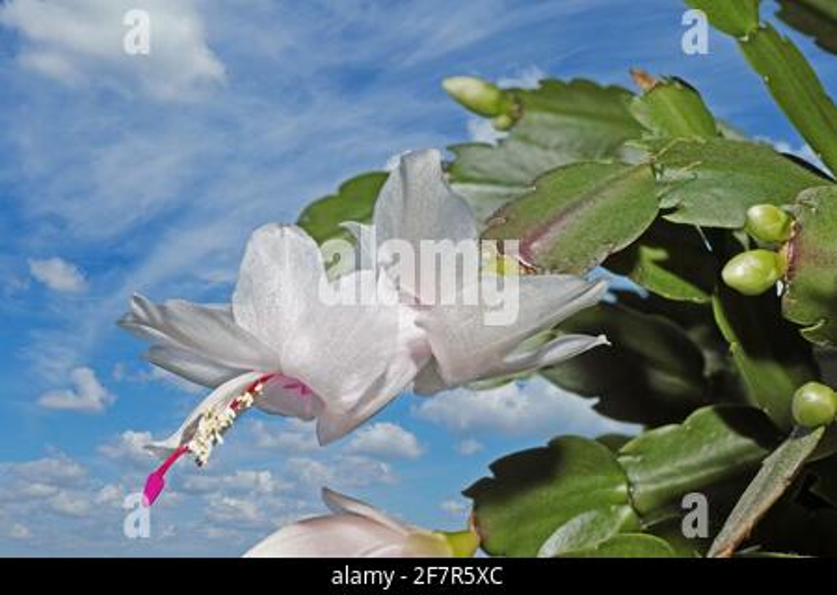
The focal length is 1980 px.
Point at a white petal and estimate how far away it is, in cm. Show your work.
Pixel: (499, 341)
Opposite edges: (434, 356), (601, 281)
Span in pixels = sqrt((601 - 434)**2 + (356 - 281)**2) = 183 px
True span ~ 3.5 cm
Depth = focal length * true span / span in pixels = 1980 * 3.5 / 183 = 37.9 cm
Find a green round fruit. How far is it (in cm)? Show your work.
Pixel: (754, 272)
Opposite edges: (724, 279), (785, 264)
Span in pixels = sqrt((785 - 724)**2 + (279 - 264)**2) = 63 px
True span ~ 1.3 cm
Depth = focal length * true span / span in pixels = 1980 * 1.3 / 63 = 40.9 cm
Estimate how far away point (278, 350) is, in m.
0.388
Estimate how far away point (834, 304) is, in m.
0.413
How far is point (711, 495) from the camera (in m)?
0.462
